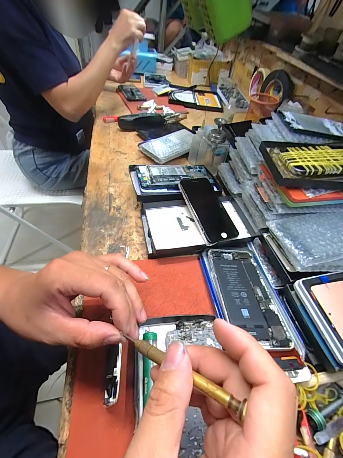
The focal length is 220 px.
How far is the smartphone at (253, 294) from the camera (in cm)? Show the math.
Edge pixels: (219, 249), (268, 350)
Real size parallel to the image plane: about 15.8 cm
Size in pixels = sqrt((268 - 219)^2 + (350 - 249)^2) = 112 px
Depth = focal length * real size / size in pixels = 220 * 15.8 / 112 = 31.0 cm
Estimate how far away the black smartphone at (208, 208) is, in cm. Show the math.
Edge pixels: (189, 178), (224, 241)
Real size parallel to the image plane: about 13.0 cm
Size in pixels = sqrt((224 - 189)^2 + (241 - 178)^2) = 72 px
Depth = focal length * real size / size in pixels = 220 * 13.0 / 72 = 39.7 cm
